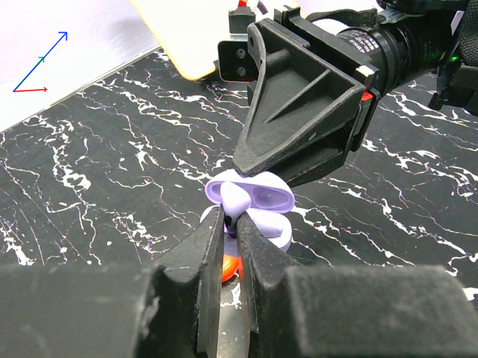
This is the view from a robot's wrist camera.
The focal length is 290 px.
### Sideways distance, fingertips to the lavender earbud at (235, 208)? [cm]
0.3 cm to the right.

